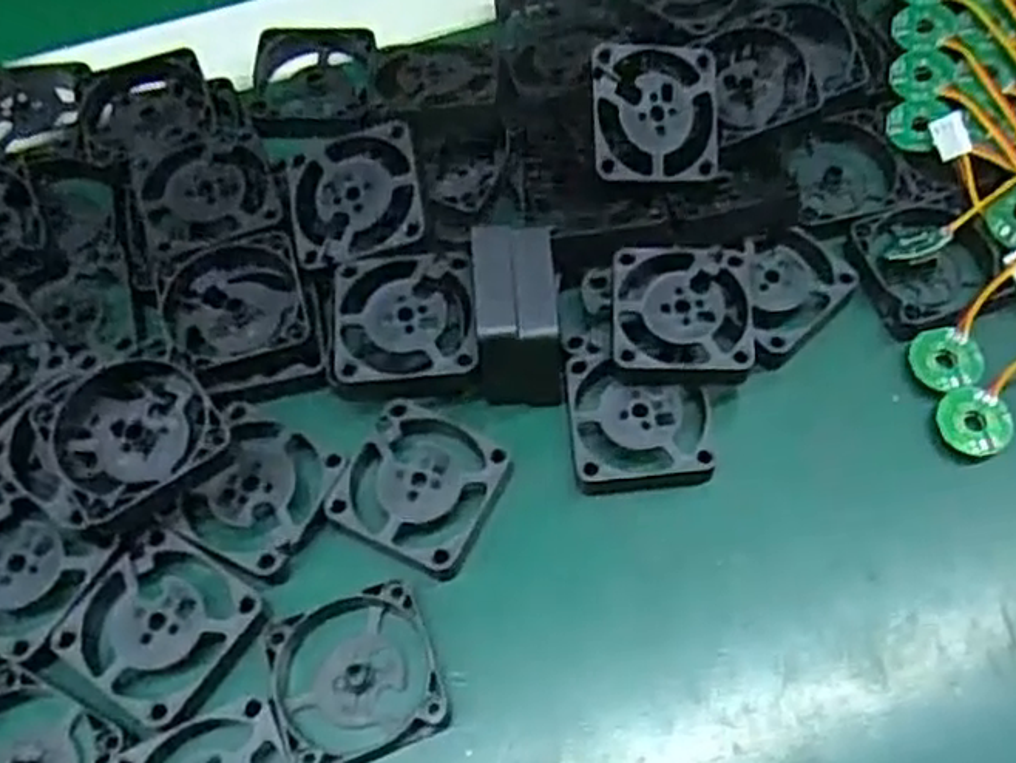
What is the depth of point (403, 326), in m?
0.290
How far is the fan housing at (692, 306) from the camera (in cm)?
29.9
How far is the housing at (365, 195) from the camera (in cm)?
30.4
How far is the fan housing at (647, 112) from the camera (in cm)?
30.8
